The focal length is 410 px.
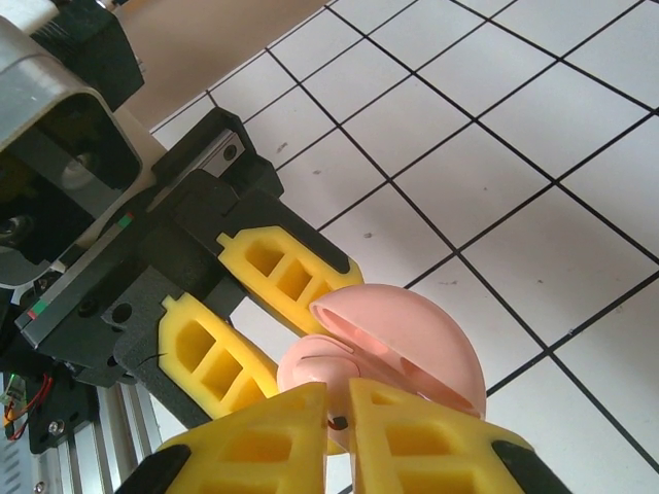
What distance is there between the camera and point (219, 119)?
142 millimetres

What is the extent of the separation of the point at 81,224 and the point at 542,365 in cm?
28.8

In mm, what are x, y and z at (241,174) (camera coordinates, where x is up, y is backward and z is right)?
(29, -155, -33)

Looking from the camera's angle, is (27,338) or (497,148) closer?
(27,338)

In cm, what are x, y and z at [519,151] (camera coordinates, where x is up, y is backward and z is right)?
(8.8, -35.7, 16.8)

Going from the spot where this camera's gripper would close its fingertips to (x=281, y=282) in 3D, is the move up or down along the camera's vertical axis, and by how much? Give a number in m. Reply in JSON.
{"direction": "up", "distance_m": 0.025}

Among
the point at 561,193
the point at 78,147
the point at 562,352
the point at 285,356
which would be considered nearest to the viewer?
the point at 78,147

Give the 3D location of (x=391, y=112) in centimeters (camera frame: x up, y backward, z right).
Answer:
(14.6, -42.7, 6.6)

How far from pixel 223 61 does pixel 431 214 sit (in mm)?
418

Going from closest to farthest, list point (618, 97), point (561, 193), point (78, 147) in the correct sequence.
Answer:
point (78, 147) → point (561, 193) → point (618, 97)

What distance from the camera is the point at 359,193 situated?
1.295 feet

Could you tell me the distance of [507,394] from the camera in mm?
278

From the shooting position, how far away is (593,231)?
1.007ft

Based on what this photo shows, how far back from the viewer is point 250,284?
0.387 feet

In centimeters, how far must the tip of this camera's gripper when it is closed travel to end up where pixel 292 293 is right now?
3.8

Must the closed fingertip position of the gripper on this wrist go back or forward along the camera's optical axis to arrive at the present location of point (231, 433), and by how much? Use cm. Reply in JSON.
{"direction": "back", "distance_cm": 2.4}

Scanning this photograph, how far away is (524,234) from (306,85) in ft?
1.02

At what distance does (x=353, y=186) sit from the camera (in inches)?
15.79

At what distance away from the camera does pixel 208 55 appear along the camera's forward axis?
1.944ft

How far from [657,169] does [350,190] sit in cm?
24.9

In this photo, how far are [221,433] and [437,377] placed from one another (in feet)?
0.15

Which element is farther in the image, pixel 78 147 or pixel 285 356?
pixel 285 356

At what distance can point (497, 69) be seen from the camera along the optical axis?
406 mm

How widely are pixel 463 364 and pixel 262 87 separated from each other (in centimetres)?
50.3

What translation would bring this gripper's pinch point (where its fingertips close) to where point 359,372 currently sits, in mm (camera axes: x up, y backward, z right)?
(6, -4, 5)

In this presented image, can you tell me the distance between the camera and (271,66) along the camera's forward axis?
53.3 cm

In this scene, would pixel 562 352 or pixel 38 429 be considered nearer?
pixel 562 352
